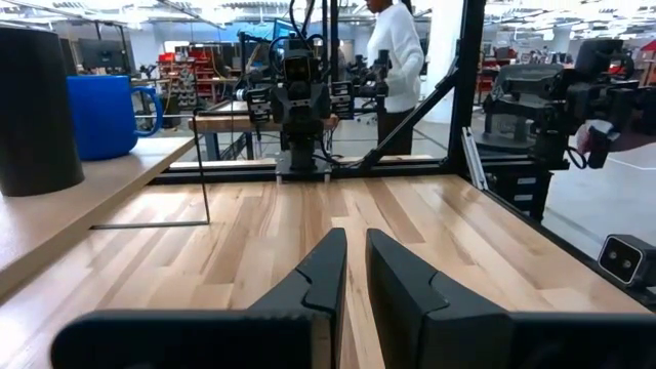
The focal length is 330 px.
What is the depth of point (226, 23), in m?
4.888
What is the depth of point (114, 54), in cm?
479.2
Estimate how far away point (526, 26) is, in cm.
440.7
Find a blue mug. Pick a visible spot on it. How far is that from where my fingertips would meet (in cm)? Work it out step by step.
Where the fingertips would meet: pixel (360, 245), depth ≈ 11.0 cm
Blue mug: pixel (108, 133), depth ≈ 38.3 cm
Ahead = object depth − fingertip depth = 38.3 − 11.0 = 27.3 cm
Right of the fingertips ≈ -26.9 cm
Down from the fingertips ≈ -8.1 cm
Distance = √(ahead² + right² + down²) = √(27.3² + (-26.9)² + (-8.1)²) = 39.2 cm
